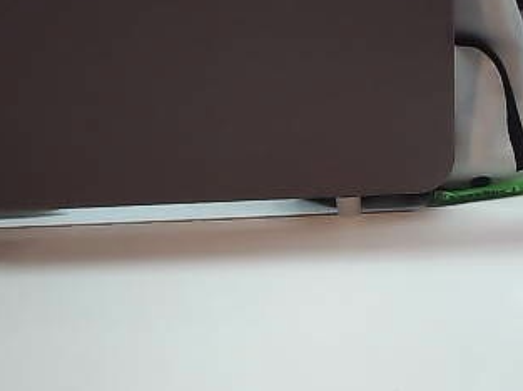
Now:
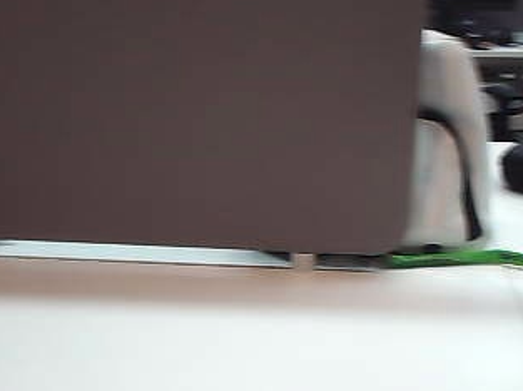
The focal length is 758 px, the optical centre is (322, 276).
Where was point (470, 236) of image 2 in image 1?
[521, 165]
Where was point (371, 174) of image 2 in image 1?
[412, 109]
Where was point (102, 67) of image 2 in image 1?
[131, 25]
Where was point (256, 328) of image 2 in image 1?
[305, 275]
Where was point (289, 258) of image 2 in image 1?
[335, 203]
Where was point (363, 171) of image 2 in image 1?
[403, 106]
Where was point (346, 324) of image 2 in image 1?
[396, 265]
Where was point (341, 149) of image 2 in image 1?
[379, 86]
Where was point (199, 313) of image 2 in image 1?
[248, 265]
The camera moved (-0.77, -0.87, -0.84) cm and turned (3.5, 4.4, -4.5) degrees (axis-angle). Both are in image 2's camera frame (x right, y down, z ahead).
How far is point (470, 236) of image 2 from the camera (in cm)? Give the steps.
In image 1: (521, 165)
Lens distortion: small
With the camera's turn undone = (521, 165) rotated by (-3.5, -4.4, 4.5) degrees = (465, 227)
Shift in y = 227 − 236 = -9 px, too small to triangulate
Estimated depth ≈ 77.4 cm
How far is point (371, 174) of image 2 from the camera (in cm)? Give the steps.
In image 1: (412, 109)
Lens distortion: small
With the camera's turn undone = (412, 109) rotated by (-3.5, -4.4, 4.5) degrees = (364, 163)
Shift in y = 163 − 174 = -11 px
Pixels from centre = 163 − 276 = -113 px
Depth = (focal length × move down − pixels from centre × move ahead) ÷ shift = (758 × (-0.87) − (-113) × (-0.84)) ÷ (-11) = (-659.46 − 94.92) ÷ (-11) = -754.38 ÷ (-11) = 68.6 cm
